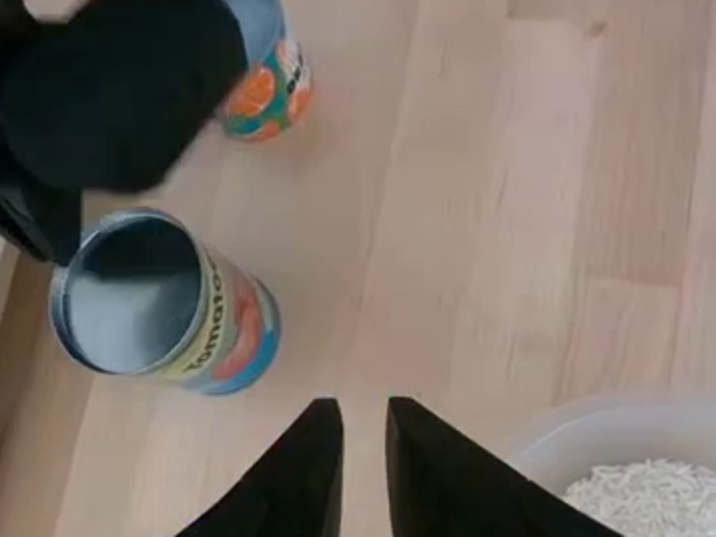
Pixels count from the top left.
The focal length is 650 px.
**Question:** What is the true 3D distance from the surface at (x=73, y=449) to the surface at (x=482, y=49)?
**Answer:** Close to 30.3 cm.

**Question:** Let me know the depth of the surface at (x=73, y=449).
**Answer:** It's about 33.3 cm away.

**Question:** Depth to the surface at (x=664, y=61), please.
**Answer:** It's roughly 32.8 cm from the lens.

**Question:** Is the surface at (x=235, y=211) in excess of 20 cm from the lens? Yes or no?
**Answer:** Yes.

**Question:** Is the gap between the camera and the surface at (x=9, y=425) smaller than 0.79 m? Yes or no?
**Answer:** Yes.

